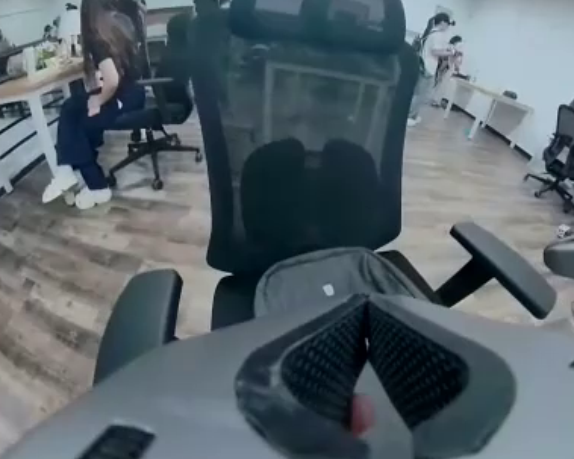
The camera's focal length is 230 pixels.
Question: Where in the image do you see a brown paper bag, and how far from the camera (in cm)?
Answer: There isn't a brown paper bag in this view.

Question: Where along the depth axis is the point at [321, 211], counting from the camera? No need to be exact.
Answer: About 52 cm from the camera.

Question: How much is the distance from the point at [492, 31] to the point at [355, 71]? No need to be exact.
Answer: Roughly 518 cm.

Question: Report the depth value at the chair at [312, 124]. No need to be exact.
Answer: 45 cm or so.

